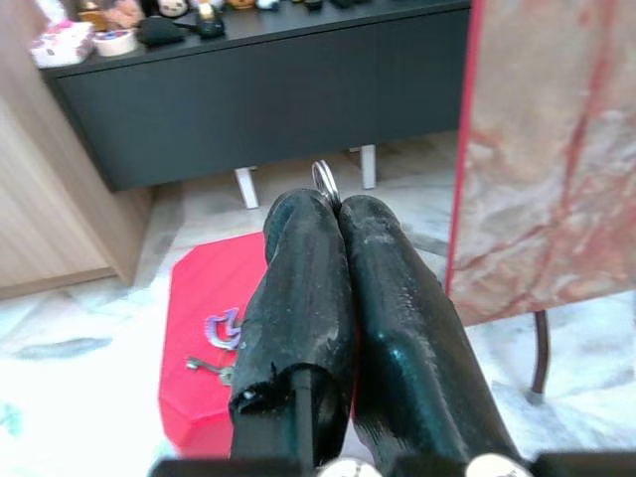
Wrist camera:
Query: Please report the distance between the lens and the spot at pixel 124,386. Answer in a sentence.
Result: The depth is 0.908 meters.
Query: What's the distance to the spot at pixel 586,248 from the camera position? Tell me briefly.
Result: 0.588 meters or so.
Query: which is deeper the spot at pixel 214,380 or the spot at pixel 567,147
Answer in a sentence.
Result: The spot at pixel 567,147 lies farther out.
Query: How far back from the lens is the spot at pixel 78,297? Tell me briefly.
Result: Depth: 1.137 meters.
